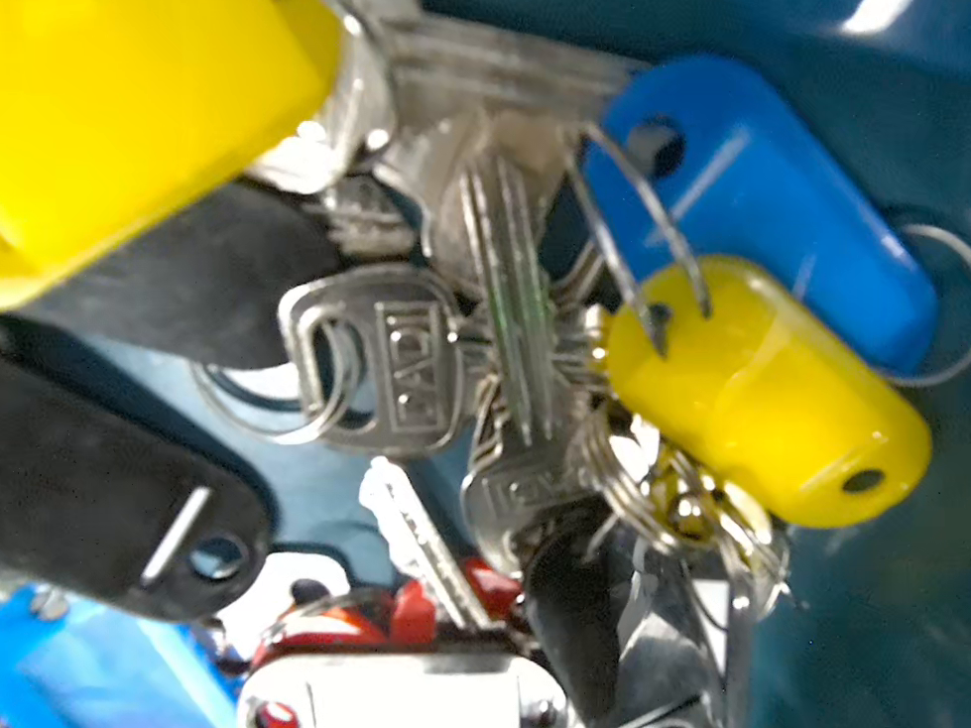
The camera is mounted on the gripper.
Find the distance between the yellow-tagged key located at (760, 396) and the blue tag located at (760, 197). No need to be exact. Roughly 20 millimetres.
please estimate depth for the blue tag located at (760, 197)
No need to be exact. Estimated at 71 millimetres.
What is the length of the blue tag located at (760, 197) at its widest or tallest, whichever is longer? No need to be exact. Best guess, 45 millimetres.
